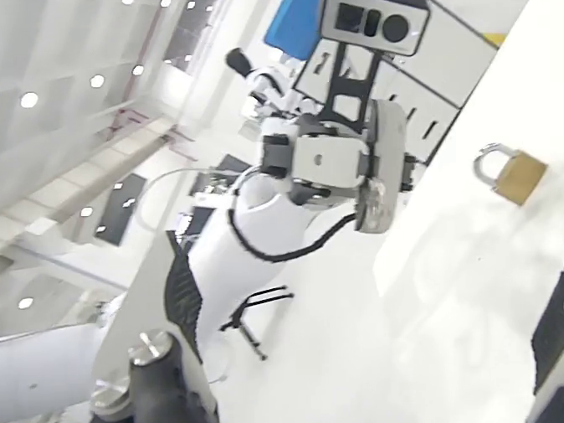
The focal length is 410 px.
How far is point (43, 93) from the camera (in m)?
4.142
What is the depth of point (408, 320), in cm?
46.3
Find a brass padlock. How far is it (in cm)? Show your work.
Pixel: (521, 172)
Endpoints: (494, 191), (518, 150)
Size in the image = √((518 - 494)² + (191 - 150)²) = 48 px
Actual size ≈ 4.0 cm
Distance from the camera = focal length × actual size / size in the image = 410 × 4.0 / 48 = 34.2 cm
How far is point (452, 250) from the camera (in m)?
0.438
